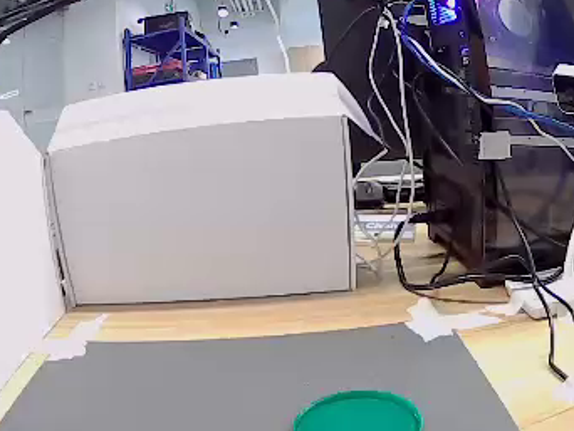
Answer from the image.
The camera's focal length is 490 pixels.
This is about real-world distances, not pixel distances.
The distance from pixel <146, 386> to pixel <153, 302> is 18.4cm.
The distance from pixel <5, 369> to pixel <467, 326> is 44.3cm.
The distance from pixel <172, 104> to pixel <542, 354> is 45.4cm.
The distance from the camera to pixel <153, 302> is 52.9cm.
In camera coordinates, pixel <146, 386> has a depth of 35.4cm.
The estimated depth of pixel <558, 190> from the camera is 46.6cm.
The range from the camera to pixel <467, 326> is 40.4cm.
